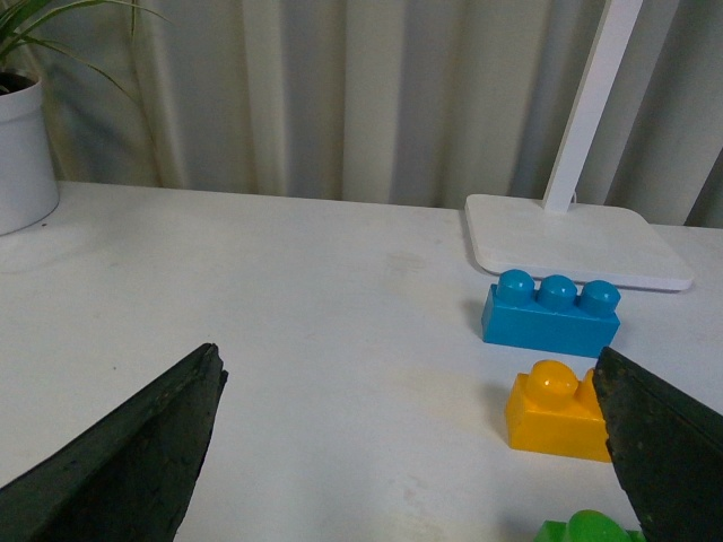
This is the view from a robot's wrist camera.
estimated depth of the table near <282, 315>: 0.38 m.
lens-to-point at <209, 175> distance: 0.63 m.
straight-line distance the point at <660, 209> to the point at <226, 159>: 0.60 m.
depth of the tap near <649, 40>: No tap visible.
